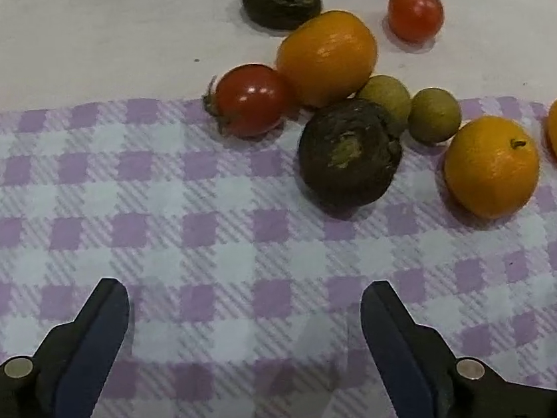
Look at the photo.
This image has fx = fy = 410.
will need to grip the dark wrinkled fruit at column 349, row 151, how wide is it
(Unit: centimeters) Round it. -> Around 4 centimetres
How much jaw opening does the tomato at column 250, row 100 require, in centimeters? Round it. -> Around 3 centimetres
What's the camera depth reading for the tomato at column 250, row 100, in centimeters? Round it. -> Around 15 centimetres
